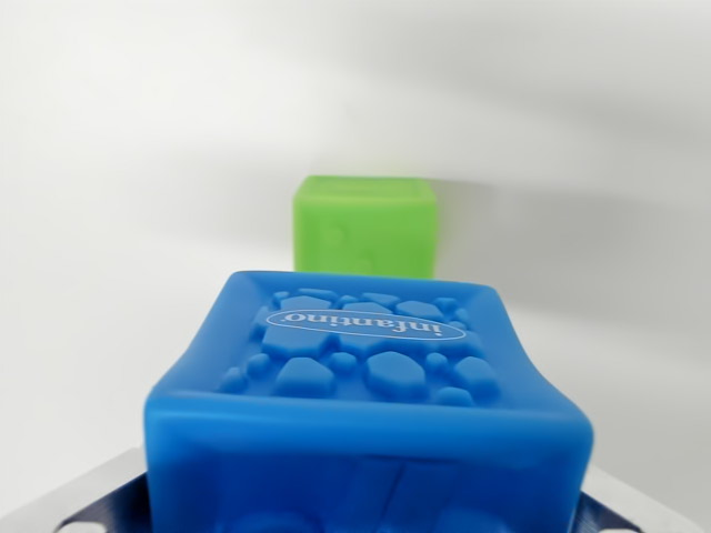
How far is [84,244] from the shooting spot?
0.265 m

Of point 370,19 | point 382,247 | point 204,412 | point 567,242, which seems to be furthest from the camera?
point 567,242

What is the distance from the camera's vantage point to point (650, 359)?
0.913 ft

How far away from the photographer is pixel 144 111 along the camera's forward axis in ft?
0.815

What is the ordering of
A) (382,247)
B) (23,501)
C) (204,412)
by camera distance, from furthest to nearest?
(23,501) → (382,247) → (204,412)

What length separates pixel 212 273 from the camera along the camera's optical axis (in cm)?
26.8

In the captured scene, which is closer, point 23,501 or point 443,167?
point 443,167

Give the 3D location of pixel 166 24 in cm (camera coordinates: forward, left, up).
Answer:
(23.9, 8.3, 10.3)

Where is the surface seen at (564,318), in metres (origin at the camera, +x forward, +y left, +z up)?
(0.273, -0.097, -0.024)

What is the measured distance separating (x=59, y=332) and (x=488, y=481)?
0.263 metres

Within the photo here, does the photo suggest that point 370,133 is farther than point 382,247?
Yes

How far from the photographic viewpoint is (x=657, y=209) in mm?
257

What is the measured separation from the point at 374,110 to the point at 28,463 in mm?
257

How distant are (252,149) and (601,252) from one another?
0.167 meters

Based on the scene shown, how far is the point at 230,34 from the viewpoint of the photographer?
0.239 metres

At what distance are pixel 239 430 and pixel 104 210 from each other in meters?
0.222

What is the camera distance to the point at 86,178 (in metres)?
0.257

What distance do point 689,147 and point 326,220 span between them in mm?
167

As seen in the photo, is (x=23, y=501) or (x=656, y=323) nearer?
(x=656, y=323)

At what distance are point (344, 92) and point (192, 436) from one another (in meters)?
0.200

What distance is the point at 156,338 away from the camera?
0.913 ft

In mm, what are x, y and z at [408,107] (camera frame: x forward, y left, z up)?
(246, -19, 71)

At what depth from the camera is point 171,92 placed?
0.246 m
